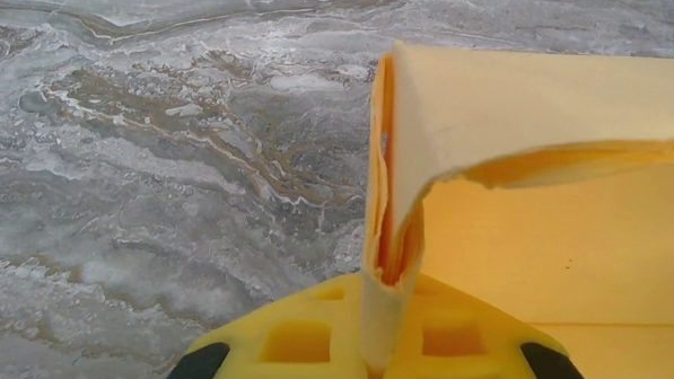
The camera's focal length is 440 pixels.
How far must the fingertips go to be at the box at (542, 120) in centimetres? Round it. 5 cm from the fingertips.
